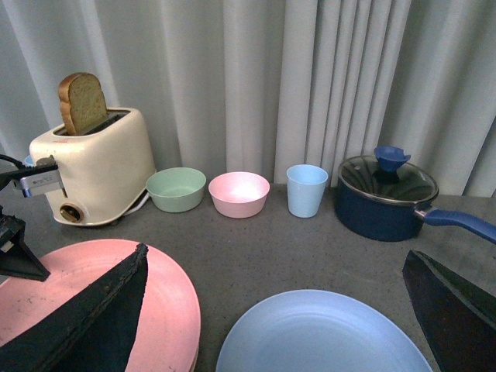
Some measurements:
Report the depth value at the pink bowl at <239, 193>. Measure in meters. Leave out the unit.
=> 0.631
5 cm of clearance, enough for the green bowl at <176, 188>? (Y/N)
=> N
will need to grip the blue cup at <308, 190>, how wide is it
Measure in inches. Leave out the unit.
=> 2.6
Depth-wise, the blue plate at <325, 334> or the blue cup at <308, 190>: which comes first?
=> blue plate
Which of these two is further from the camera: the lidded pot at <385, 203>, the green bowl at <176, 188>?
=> green bowl
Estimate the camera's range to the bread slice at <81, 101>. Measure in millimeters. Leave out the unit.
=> 530
